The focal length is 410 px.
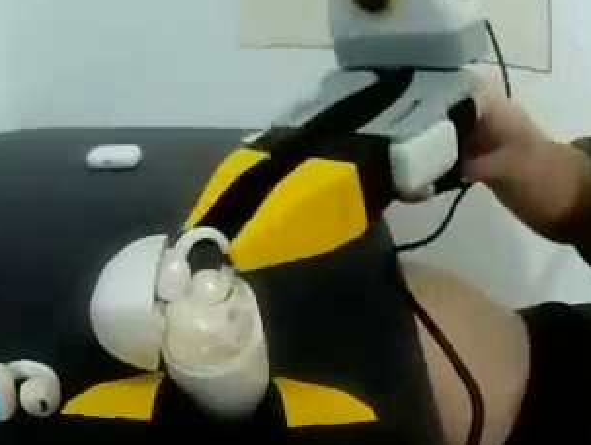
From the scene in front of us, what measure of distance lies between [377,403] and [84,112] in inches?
29.99

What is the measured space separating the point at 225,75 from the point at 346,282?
0.567 metres

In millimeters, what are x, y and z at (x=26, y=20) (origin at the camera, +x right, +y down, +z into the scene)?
(-518, -398, 615)

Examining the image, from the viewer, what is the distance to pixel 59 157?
44.5 centimetres

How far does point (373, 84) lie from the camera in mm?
183

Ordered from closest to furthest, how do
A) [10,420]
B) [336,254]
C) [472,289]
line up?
[10,420] < [336,254] < [472,289]

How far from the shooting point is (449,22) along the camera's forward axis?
0.492 feet

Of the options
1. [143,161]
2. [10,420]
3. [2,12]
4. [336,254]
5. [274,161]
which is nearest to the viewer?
[10,420]

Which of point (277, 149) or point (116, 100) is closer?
point (277, 149)

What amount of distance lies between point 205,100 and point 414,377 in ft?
2.119

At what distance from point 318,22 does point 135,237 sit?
0.546 meters

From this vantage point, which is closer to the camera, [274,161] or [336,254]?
[274,161]

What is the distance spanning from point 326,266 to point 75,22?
2.314ft

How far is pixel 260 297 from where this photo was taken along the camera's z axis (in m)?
0.188

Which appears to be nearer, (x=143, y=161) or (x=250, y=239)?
(x=250, y=239)

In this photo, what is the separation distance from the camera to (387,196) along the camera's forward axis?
14.4 centimetres

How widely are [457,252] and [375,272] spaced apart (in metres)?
0.627

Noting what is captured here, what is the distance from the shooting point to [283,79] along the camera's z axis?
67.8 cm

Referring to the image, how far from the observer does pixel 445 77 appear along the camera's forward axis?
164mm

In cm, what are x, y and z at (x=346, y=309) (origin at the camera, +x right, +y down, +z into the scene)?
(2.3, 3.9, 18.1)

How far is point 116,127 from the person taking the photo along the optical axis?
70.7 cm

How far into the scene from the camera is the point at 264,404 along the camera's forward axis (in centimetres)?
10.6

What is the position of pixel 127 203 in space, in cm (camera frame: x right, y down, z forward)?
(-12.7, -1.3, 29.6)
